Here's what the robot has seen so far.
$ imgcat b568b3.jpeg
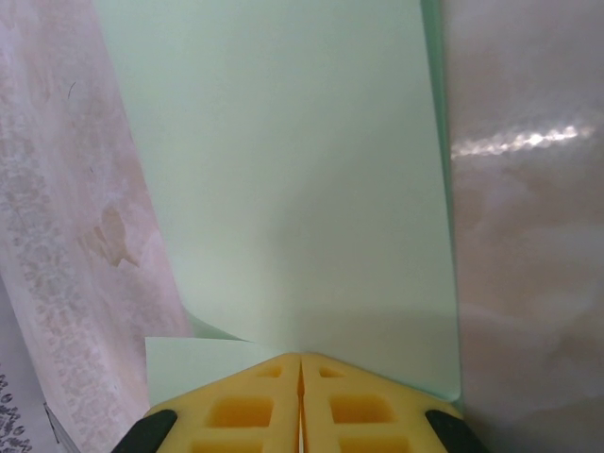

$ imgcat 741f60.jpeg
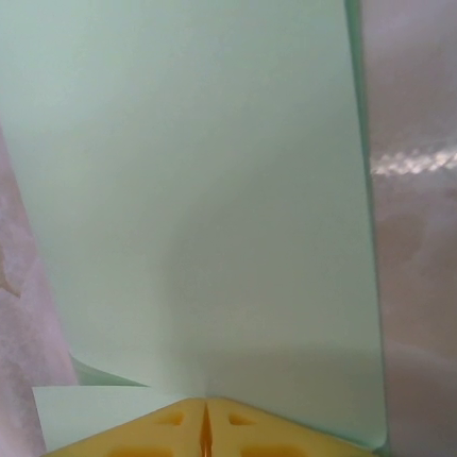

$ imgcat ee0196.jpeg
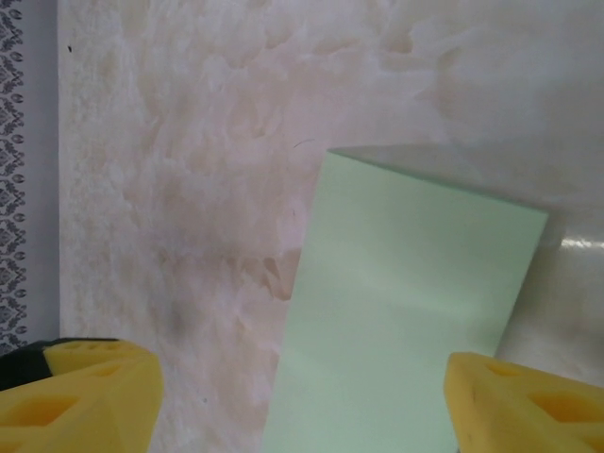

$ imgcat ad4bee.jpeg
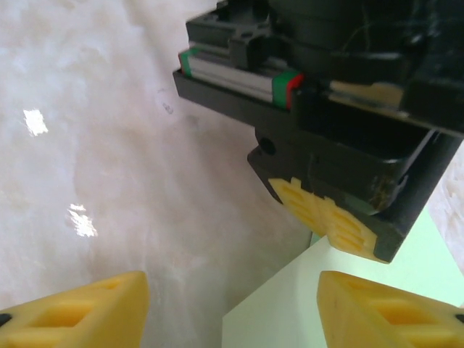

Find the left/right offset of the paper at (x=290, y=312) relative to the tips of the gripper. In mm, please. right: 28
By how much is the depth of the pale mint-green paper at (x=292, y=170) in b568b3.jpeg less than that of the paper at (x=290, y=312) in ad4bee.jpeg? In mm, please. 62
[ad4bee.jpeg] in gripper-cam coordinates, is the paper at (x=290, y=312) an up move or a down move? down
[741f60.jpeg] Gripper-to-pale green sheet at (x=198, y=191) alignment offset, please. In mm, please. left: 2, then up: 49
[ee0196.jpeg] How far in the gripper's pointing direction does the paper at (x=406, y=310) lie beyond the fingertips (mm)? 43
